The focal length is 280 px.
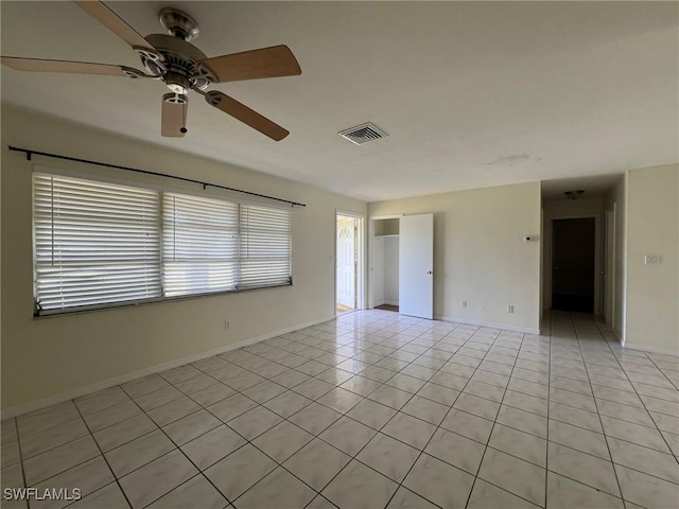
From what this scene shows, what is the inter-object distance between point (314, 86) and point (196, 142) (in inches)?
65.7

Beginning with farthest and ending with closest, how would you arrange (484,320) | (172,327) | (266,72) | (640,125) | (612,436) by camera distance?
(484,320), (172,327), (640,125), (612,436), (266,72)

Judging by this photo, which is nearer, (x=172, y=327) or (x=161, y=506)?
(x=161, y=506)

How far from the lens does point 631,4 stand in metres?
1.25

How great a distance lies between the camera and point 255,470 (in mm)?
1713

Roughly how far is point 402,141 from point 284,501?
2.94 m

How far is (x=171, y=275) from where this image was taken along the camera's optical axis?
316cm

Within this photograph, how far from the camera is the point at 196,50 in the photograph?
132 cm

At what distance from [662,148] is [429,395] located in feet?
11.8

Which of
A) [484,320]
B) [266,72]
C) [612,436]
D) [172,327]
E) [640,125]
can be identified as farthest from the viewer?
[484,320]

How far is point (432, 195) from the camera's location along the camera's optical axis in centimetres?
551

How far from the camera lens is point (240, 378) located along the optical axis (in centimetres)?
293

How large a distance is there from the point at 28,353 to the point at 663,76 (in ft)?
16.5

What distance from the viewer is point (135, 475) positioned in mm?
1668

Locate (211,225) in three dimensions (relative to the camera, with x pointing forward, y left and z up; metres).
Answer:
(3.55, 1.64, 0.37)

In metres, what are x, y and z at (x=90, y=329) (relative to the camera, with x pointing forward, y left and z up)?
(2.59, 2.33, -0.70)

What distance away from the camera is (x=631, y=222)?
3.71m

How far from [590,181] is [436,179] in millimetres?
2445

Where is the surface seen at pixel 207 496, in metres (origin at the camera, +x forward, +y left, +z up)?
(1.53, 0.73, -1.34)

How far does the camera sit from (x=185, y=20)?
1324 millimetres

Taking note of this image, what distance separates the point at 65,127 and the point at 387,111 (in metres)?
2.85

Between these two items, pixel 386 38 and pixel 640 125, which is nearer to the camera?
pixel 386 38

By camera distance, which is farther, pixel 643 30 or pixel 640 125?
pixel 640 125
